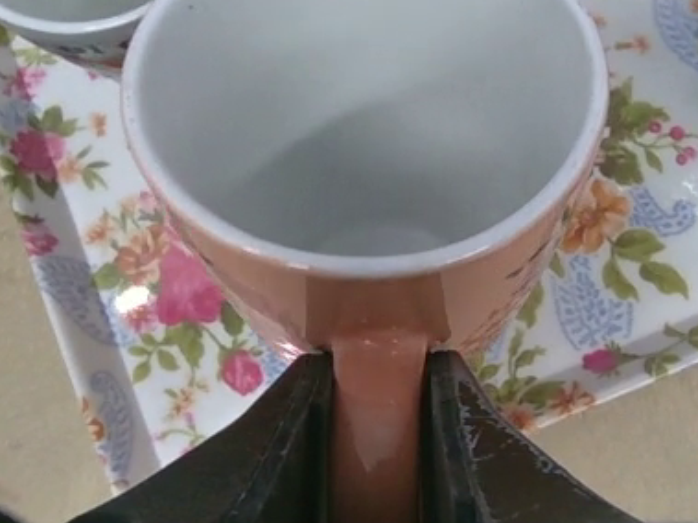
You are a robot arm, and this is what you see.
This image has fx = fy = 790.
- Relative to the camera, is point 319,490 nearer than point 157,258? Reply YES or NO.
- YES
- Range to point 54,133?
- approx. 0.258 m
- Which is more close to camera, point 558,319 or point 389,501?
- point 389,501
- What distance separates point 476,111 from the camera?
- approx. 0.172 m
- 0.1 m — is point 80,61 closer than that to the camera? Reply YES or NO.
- NO
